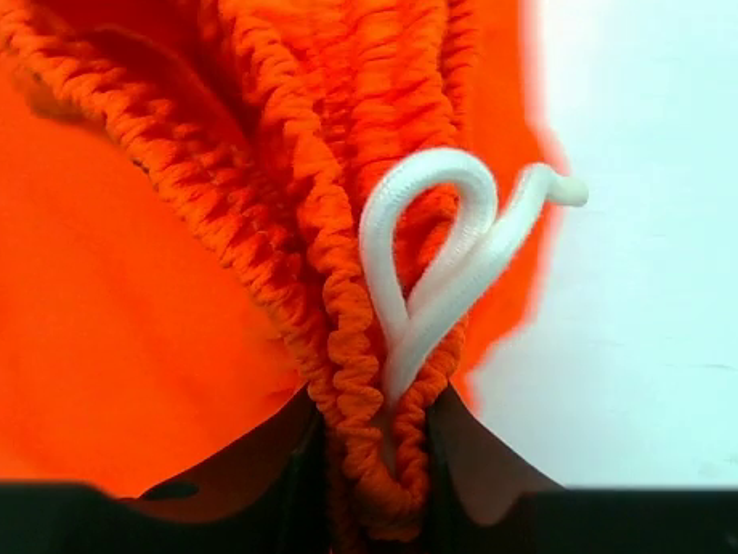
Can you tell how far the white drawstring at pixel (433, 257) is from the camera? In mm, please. 132 mm
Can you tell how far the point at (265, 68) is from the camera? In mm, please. 127 mm
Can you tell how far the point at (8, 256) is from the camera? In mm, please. 296 mm
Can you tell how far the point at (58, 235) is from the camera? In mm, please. 296 mm
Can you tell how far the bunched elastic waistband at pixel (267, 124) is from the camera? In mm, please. 129 mm
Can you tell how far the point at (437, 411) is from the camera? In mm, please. 112 mm
